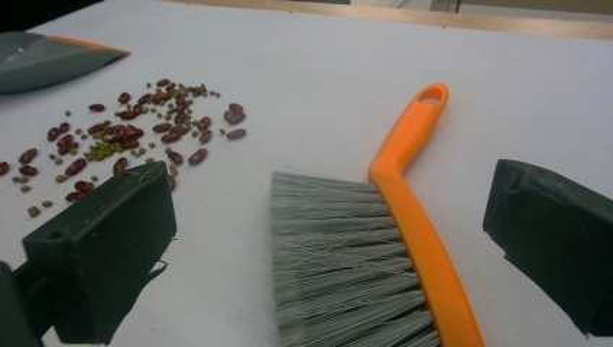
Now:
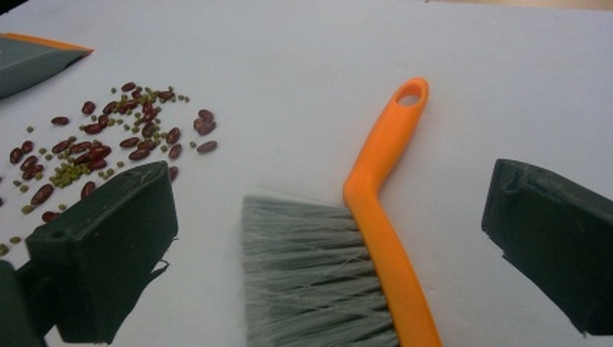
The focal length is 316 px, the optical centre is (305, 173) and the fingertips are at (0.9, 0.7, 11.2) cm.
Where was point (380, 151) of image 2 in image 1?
[404, 139]
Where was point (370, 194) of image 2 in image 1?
[395, 173]
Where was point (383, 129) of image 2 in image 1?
[407, 121]
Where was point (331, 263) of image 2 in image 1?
[359, 231]
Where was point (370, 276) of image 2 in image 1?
[397, 242]
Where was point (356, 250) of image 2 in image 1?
[383, 219]
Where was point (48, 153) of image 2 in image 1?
[83, 134]
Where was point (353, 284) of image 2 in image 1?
[381, 246]
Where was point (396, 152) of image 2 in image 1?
[419, 142]
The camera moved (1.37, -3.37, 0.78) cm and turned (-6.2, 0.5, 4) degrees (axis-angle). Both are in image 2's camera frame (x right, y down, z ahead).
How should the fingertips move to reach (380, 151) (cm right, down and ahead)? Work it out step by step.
In image 1: (404, 139)
Lens distortion: small
Corrected for the turn = (404, 139) rotated by (6.2, -0.5, -4) degrees = (399, 97)
Disparity in y = 97 - 151 = -54 px
Pixels from centre = 97 - 173 = -76 px
Depth = (focal length * move down - pixels from centre * move ahead) / disparity = (316 * (-3.37) - (-76) * 0.78) / (-54) = (-1064.92 - (-59.28)) / (-54) = -1005.64 / (-54) = 18.6 cm
Right of the camera = (x - centre x) * depth / focal length = (380 - 305) * 18.6 / 316 = 4.4 cm
Down from the camera = (y - centre y) * depth / focal length = (151 - 173) * 18.6 / 316 = -1.3 cm
From the fingertips = (right, down, depth) - fingertips = (4.4, -1.3, 18.6) - (0.9, 0.7, 11.2) = (3.5, -2.0, 7.4) cm
If I closed now, would that point be between the fingertips? no
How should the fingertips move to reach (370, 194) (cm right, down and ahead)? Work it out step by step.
In image 1: (395, 173)
Lens distortion: small
Corrected for the turn = (395, 173) rotated by (6.2, -0.5, -4) degrees = (391, 133)
Disparity in y = 133 - 194 = -61 px
Pixels from centre = 133 - 173 = -40 px
Depth = (focal length * move down - pixels from centre * move ahead) / disparity = (316 * (-3.37) - (-40) * 0.78) / (-61) = (-1064.92 - (-31.2)) / (-61) = -1033.72 / (-61) = 16.9 cm
Right of the camera = (x - centre x) * depth / focal length = (370 - 305) * 16.9 / 316 = 3.5 cm
Down from the camera = (y - centre y) * depth / focal length = (194 - 173) * 16.9 / 316 = 1.1 cm
From the fingertips = (right, down, depth) - fingertips = (3.5, 1.1, 16.9) - (0.9, 0.7, 11.2) = (2.6, 0.4, 5.7) cm
If I closed now, would that point be between the fingertips? no
